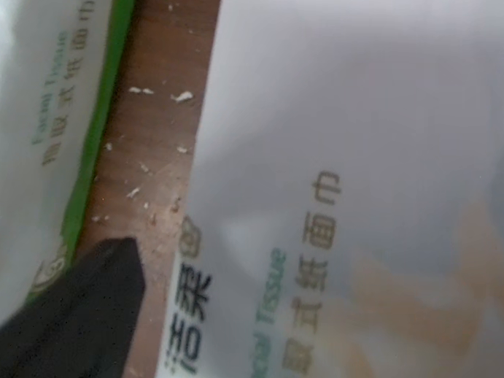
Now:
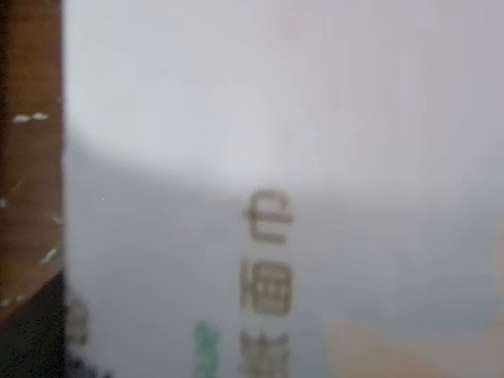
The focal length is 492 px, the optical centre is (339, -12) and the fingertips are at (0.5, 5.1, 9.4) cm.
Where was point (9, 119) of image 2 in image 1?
[126, 88]
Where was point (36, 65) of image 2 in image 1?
[151, 54]
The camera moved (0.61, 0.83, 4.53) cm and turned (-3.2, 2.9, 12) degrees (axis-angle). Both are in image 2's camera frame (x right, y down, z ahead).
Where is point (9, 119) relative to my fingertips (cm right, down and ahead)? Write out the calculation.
Match in image 1: (126, 88)
Lens distortion: small
Without the rotation = (126, 88) rotated by (3.2, -2.9, -12) degrees = (122, 107)
Disparity in x = 122 - 9 = 113 px
Pixels from centre = 122 - 339 = -217 px
Depth = (focal length · move right - pixels from centre · move ahead) / disparity = (492 · 0.61 - (-217) · 4.53) / 113 = (300.12 - (-983.01)) / 113 = 1283.13 / 113 = 11.4 cm
Right of the camera ≈ -7.7 cm
Down from the camera ≈ 2.8 cm
From the fingertips = (right, down, depth) - fingertips = (-7.7, 2.8, 11.4) - (0.5, 5.1, 9.4) = (-8.2, -2.3, 2.0) cm
Between the fingers? no
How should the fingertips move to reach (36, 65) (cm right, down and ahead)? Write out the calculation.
Match in image 1: (151, 54)
Lens distortion: small
Without the rotation = (151, 54) rotated by (3.2, -2.9, -12) degrees = (139, 68)
Disparity in x = 139 - 36 = 103 px
Pixels from centre = 139 - 339 = -200 px
Depth = (focal length · move right - pixels from centre · move ahead) / disparity = (492 · 0.61 - (-200) · 4.53) / 103 = (300.12 - (-906)) / 103 = 1206.12 / 103 = 11.7 cm
Right of the camera ≈ -7.3 cm
Down from the camera ≈ 1.7 cm
From the fingertips = (right, down, depth) - fingertips = (-7.3, 1.7, 11.7) - (0.5, 5.1, 9.4) = (-7.8, -3.4, 2.3) cm
Between the fingers? no
